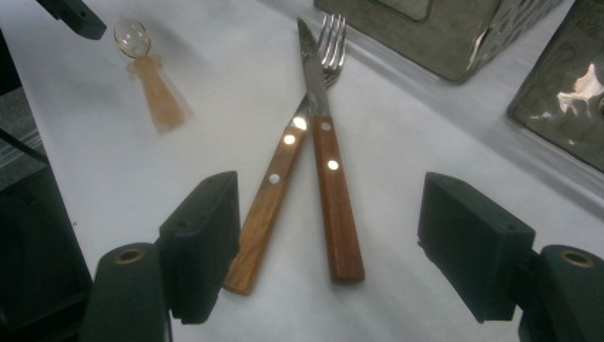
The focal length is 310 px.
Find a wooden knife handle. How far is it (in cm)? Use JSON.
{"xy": [346, 268], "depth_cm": 14.2}
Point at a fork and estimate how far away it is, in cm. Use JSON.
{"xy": [257, 231], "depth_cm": 15.7}
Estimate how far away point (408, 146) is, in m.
0.185
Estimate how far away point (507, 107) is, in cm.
18.9
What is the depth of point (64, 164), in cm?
20.9
